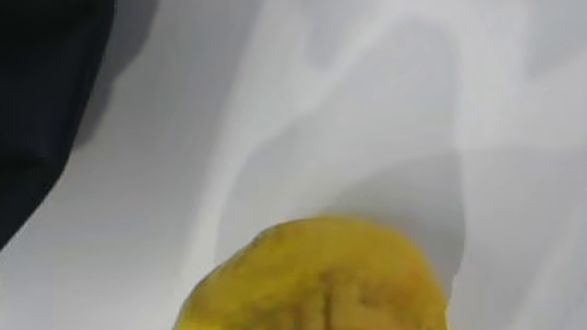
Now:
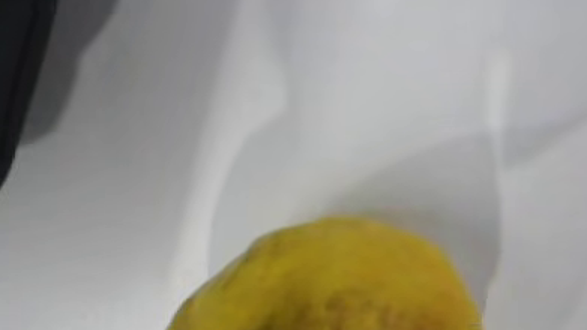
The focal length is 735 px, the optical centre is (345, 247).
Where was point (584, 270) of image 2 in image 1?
[535, 265]
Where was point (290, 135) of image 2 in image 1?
[290, 149]
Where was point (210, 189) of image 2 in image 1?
[222, 193]
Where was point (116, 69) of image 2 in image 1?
[145, 91]
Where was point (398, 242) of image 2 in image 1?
[379, 234]
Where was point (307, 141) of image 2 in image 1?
[304, 154]
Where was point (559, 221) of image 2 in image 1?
[514, 223]
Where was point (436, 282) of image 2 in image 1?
[410, 267]
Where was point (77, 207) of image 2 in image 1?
[107, 207]
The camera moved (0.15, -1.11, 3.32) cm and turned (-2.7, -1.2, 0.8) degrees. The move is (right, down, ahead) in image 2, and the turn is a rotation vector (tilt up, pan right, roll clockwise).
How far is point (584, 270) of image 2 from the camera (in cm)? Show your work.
In image 1: (535, 265)
Lens distortion: small
Corrected for the turn = (535, 265) rotated by (2.7, 1.2, -0.8) degrees = (552, 228)
Shift in y = 228 - 270 = -42 px
Pixels from centre = 228 - 247 = -19 px
Depth = (focal length * move down - pixels from centre * move ahead) / shift = (735 * (-1.11) - (-19) * 3.32) / (-42) = (-815.85 - (-63.08)) / (-42) = -752.77 / (-42) = 17.9 cm
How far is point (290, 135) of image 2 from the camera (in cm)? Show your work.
In image 1: (290, 149)
Lens distortion: small
Corrected for the turn = (290, 149) rotated by (2.7, 1.2, -0.8) degrees = (303, 114)
Shift in y = 114 - 135 = -21 px
Pixels from centre = 114 - 247 = -133 px
Depth = (focal length * move down - pixels from centre * move ahead) / shift = (735 * (-1.11) - (-133) * 3.32) / (-21) = (-815.85 - (-441.56)) / (-21) = -374.29 / (-21) = 17.8 cm
